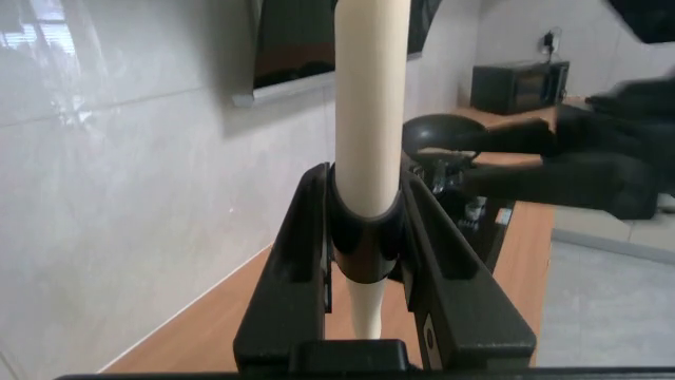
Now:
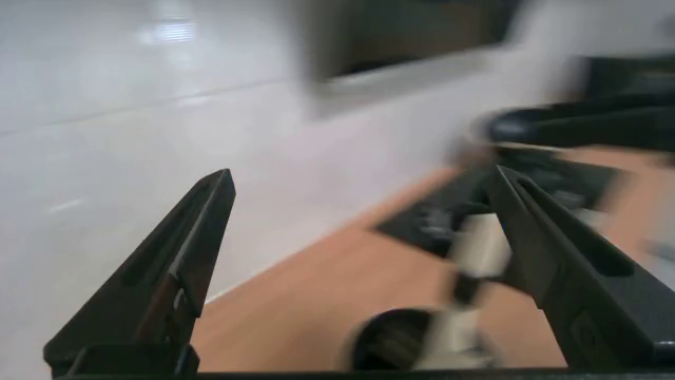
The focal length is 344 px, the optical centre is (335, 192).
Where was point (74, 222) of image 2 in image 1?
out of view
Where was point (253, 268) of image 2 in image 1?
[164, 316]
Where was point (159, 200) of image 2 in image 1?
[19, 253]
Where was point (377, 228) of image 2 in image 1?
hidden
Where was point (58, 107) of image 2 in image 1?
out of view
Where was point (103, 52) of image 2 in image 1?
out of view
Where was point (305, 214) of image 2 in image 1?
[222, 243]
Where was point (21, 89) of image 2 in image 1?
out of view
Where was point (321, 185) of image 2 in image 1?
[238, 208]
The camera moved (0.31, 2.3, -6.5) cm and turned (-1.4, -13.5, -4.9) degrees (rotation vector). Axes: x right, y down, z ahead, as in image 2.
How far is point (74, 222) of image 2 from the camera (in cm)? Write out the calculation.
Match in image 1: out of view, so can't triangulate
Estimated depth ≈ 51.0 cm
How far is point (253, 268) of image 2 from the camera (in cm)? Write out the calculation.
Match in image 1: (164, 316)
Lens distortion: small
Corrected for the turn = (164, 316) rotated by (1.4, 13.5, 4.9) degrees = (248, 286)
Parallax in y = 286 - 268 = 18 px
Pixels from centre = 286 - 192 = 94 px
Depth = (focal length * move down - pixels from centre * move ahead) / parallax = (344 * 2.3 - 94 * (-6.5)) / 18 = (791.2 - (-611)) / 18 = 1402.2 / 18 = 77.9 cm
